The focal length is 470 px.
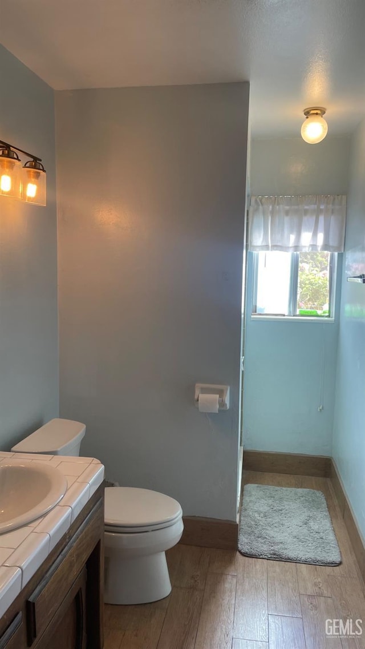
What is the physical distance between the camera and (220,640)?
6.30ft

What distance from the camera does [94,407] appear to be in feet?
8.52

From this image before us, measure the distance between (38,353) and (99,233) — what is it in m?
0.70

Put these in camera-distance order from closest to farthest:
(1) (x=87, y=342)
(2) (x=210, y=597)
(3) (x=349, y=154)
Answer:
(2) (x=210, y=597) < (1) (x=87, y=342) < (3) (x=349, y=154)

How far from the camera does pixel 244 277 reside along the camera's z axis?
9.22 ft

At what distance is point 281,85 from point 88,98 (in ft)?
3.22

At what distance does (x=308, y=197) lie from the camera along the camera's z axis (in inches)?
125

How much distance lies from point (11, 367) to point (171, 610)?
4.25ft

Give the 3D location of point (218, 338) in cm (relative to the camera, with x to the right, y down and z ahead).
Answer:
(19, 7, 244)

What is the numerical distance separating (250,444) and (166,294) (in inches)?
62.5

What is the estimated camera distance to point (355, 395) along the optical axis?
2.68 meters

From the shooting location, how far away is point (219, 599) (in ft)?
7.09

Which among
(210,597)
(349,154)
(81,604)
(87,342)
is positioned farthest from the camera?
(349,154)

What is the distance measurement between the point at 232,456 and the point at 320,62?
1933 mm

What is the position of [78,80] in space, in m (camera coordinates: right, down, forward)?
(-0.51, -1.20, 2.29)

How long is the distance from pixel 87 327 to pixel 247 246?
4.15 ft

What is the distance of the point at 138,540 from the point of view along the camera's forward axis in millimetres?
1975

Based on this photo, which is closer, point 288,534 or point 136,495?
point 136,495

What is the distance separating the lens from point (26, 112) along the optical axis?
215cm

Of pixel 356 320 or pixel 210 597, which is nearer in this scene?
pixel 210 597

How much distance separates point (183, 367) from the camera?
8.15 feet

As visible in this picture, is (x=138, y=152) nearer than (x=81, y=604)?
No

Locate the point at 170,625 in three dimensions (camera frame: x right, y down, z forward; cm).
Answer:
(-5, 128, 199)
